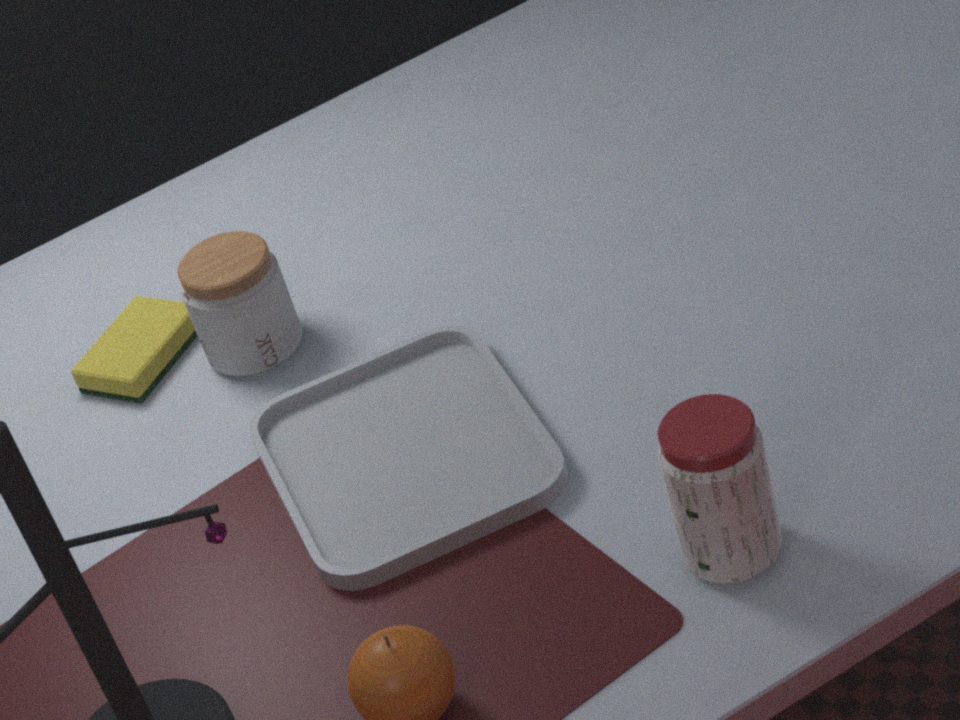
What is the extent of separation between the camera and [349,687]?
1.369 metres

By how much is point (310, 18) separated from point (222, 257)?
388 millimetres

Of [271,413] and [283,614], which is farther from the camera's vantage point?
[271,413]

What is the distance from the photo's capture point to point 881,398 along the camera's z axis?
153.4 cm

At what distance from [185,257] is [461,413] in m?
0.279

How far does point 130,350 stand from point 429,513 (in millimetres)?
358

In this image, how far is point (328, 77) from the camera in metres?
2.038

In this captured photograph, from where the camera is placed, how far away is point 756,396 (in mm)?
1568

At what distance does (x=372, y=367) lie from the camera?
1687 mm

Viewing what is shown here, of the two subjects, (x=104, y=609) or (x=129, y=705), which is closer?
(x=129, y=705)

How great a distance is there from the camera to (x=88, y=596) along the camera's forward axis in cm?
132.0

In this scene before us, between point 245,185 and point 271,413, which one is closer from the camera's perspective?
point 271,413

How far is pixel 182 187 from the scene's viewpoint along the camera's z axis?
1.990m

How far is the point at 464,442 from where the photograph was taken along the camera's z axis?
1.598m

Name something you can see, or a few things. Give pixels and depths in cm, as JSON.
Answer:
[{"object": "jar", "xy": [239, 303], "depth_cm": 168.0}]

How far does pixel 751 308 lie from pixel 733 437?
0.312m

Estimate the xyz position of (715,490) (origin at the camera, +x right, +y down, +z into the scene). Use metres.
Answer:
(0.156, 0.087, 1.362)

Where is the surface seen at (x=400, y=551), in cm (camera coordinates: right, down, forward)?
(-5.8, 14.0, 150.0)
